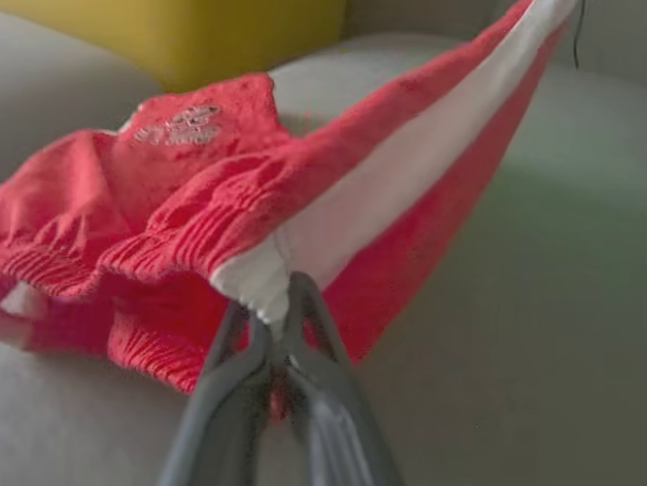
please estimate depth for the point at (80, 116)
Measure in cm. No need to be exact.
46 cm.
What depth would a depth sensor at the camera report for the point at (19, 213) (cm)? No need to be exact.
20 cm.
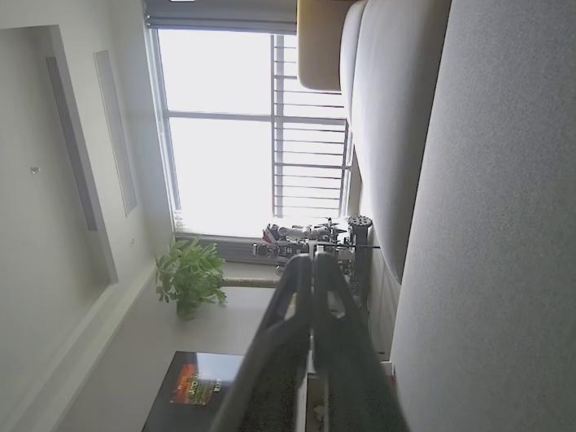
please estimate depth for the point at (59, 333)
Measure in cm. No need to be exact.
268 cm.
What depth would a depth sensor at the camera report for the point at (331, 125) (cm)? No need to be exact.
383 cm.
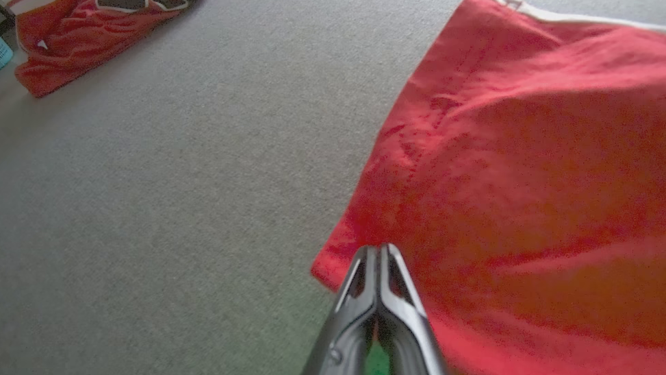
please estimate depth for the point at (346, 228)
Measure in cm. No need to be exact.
13 cm.
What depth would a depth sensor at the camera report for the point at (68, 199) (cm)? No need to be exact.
22 cm.
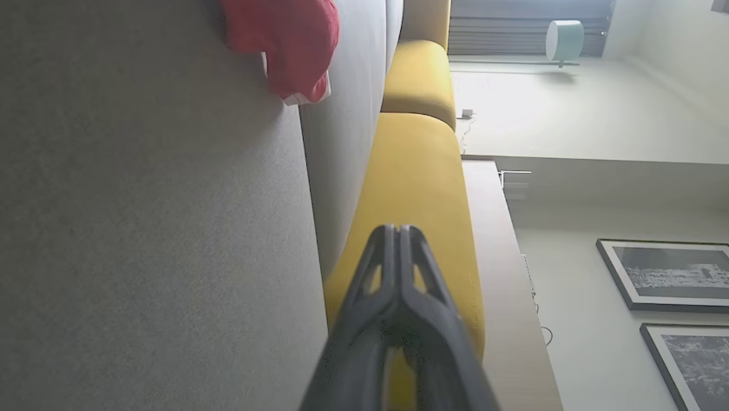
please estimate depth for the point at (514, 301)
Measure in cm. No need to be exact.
127 cm.
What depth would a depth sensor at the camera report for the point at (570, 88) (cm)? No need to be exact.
256 cm.
